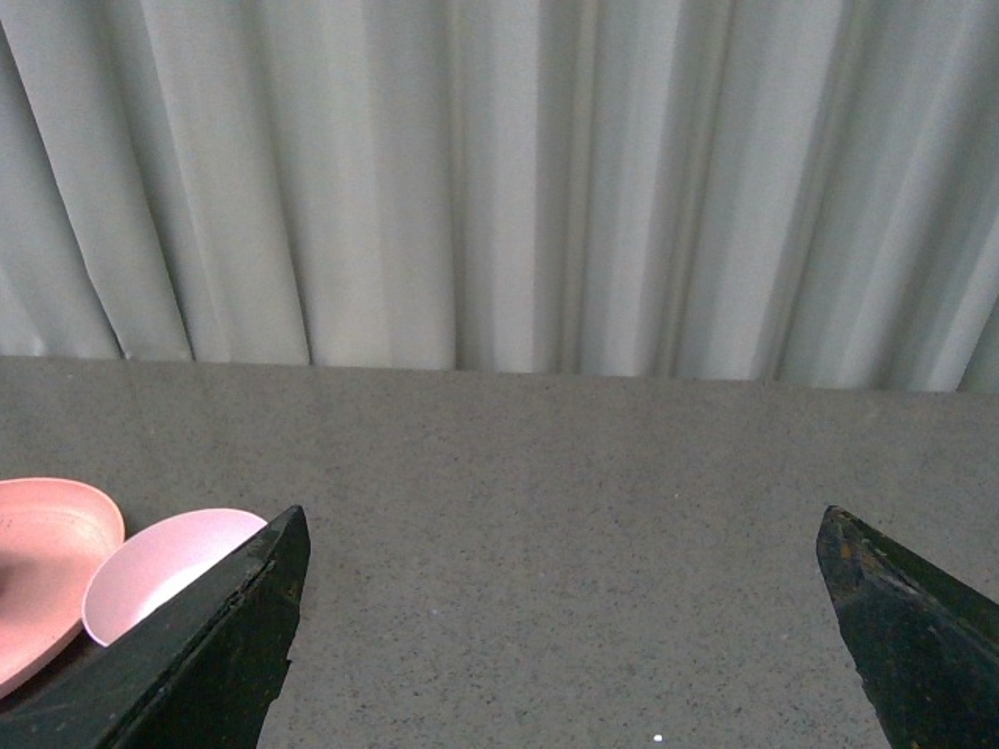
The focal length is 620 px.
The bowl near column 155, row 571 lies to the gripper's left.
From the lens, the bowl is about 440 mm away.
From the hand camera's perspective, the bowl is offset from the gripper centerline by 268 mm down.
